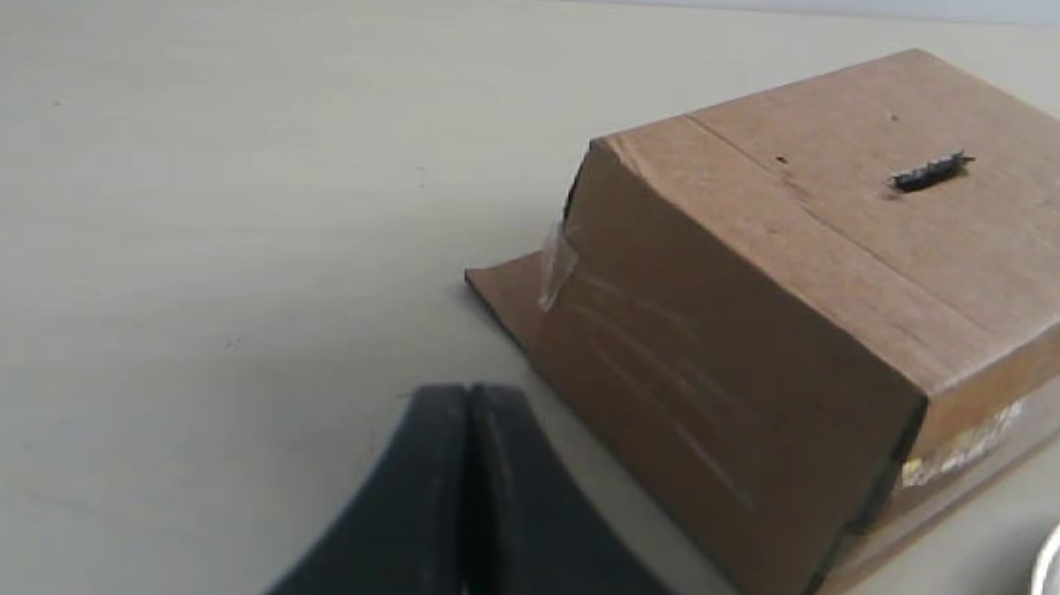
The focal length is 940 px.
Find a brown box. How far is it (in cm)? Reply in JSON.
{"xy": [813, 350], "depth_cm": 25.5}
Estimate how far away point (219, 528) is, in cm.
29.8
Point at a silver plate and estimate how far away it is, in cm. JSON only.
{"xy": [1057, 594], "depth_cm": 31.2}
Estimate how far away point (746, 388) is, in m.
0.28
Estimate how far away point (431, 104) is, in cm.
53.5
